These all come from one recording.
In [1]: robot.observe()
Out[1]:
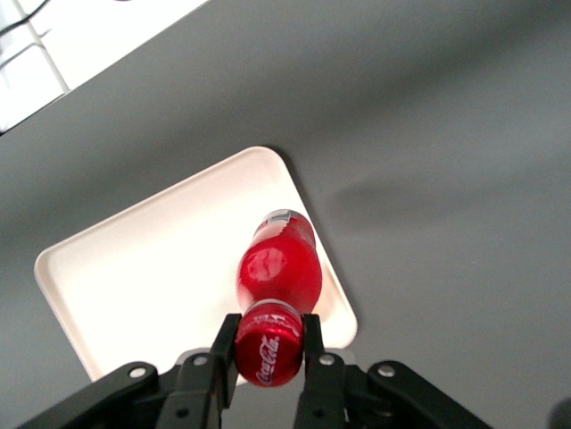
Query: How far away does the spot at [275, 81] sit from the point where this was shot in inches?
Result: About 14.9 inches.
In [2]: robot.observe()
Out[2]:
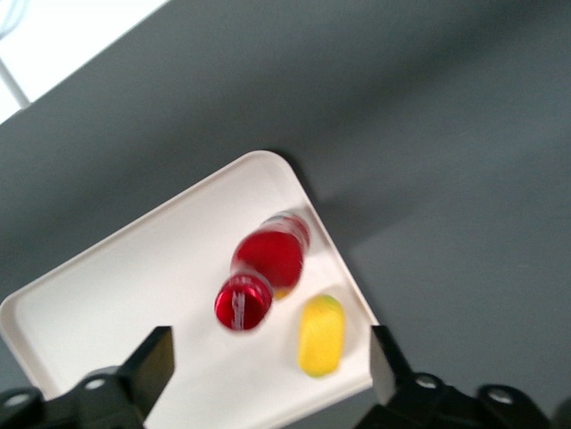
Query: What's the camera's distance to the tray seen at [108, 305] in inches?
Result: About 14.7 inches.
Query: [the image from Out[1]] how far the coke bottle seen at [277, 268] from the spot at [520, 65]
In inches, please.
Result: About 13.8 inches.
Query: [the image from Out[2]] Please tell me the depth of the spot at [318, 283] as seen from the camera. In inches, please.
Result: About 13.9 inches.
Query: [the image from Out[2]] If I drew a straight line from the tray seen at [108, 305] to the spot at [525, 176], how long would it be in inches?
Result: About 17.7 inches.
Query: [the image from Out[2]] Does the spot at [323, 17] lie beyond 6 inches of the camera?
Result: Yes.
